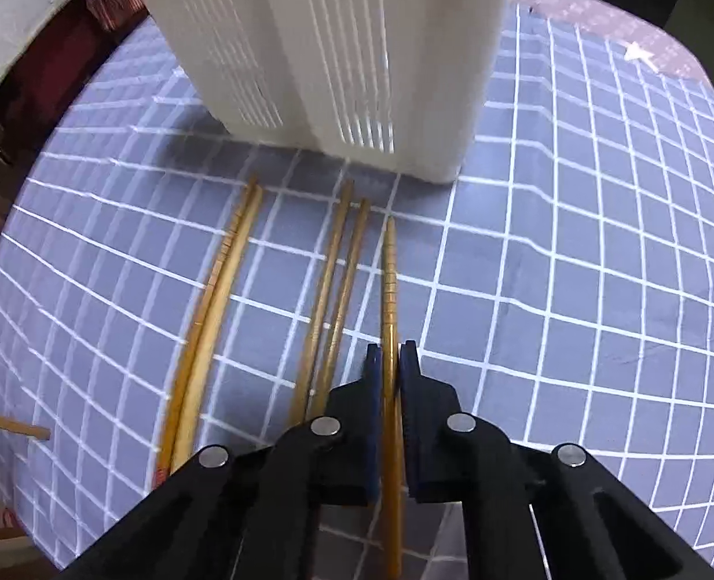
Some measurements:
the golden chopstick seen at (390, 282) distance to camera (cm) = 14.3
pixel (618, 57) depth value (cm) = 17.3
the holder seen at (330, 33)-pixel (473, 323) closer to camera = holder seen at (330, 33)
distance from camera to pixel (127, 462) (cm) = 13.6
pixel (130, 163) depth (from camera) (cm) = 18.8
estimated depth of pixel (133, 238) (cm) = 17.0
